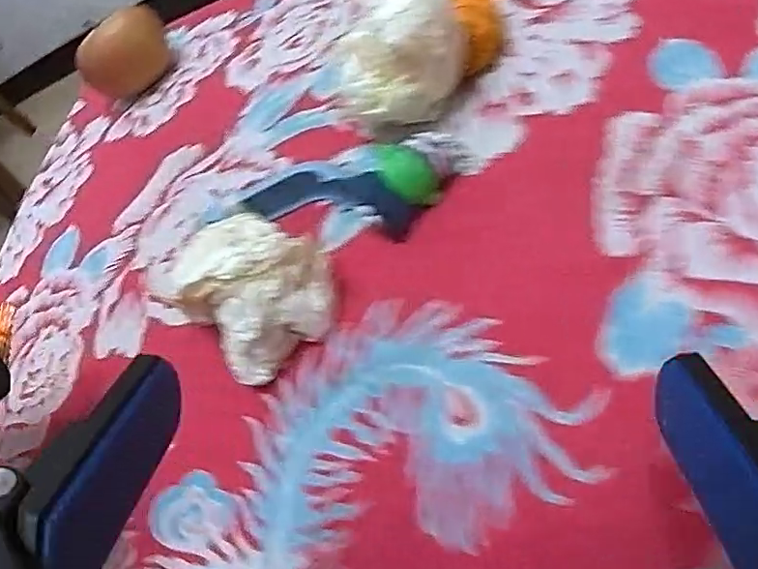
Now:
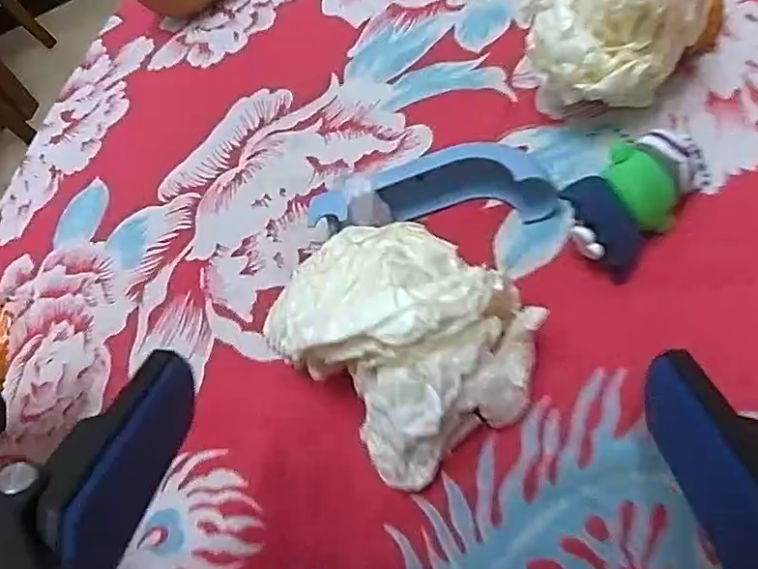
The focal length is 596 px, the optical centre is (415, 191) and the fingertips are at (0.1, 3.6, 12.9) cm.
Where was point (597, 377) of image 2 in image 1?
[376, 305]
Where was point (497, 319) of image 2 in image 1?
[298, 266]
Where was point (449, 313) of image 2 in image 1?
[257, 257]
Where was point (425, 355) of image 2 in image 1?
[245, 286]
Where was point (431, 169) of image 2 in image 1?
[276, 183]
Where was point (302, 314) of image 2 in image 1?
[180, 271]
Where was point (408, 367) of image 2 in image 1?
[238, 296]
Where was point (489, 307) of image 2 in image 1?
[289, 256]
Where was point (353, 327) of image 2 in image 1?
[202, 272]
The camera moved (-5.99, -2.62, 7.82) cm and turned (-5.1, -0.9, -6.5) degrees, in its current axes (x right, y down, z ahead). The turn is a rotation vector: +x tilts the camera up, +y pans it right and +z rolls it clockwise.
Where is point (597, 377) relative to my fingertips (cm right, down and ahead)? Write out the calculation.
Match in image 1: (376, 305)
Lens distortion: significant, but it mostly cancels in the depth
Corrected for the turn = (376, 305) rotated by (5.1, 0.9, 6.5) degrees = (376, 246)
Parallax in x = 376 − 597 = -221 px
Pixels from centre = 376 − 415 = -39 px
Depth = (focal length × move right − pixels from centre × move ahead) ÷ parallax = (596 × (-5.99) − (-39) × 7.82) ÷ (-221) = (-3570.04 − (-304.98)) ÷ (-221) = -3265.06 ÷ (-221) = 14.8 cm
Right of the camera ≈ 4.8 cm
Down from the camera ≈ 5.0 cm
From the fingertips = (right, down, depth) − fingertips = (4.8, 5.0, 14.8) − (0.1, 3.6, 12.9) = (4.7, 1.4, 1.9) cm
Between the fingers? maybe
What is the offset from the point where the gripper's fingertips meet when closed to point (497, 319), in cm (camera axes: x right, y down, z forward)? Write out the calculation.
Match in image 1: (298, 266)
Lens distortion: small
Corrected for the turn = (298, 266) rotated by (5.1, 0.9, 6.5) degrees = (304, 199)
Parallax in x = 304 − 497 = -193 px
Pixels from centre = 304 − 415 = -111 px
Depth = (focal length × move right − pixels from centre × move ahead) ÷ parallax = (596 × (-5.99) − (-111) × 7.82) ÷ (-193) = (-3570.04 − (-868.02)) ÷ (-193) = -2702.02 ÷ (-193) = 14.0 cm
Right of the camera = (x − centre x) × depth ÷ focal length = (497 − 415) × 14.0 ÷ 596 = 1.9 cm
Down from the camera = (y − centre y) × depth ÷ focal length = (319 − 191) × 14.0 ÷ 596 = 3.0 cm
From the fingertips = (right, down, depth) − fingertips = (1.9, 3.0, 14.0) − (0.1, 3.6, 12.9) = (1.8, -0.6, 1.1) cm
Between the fingers? maybe
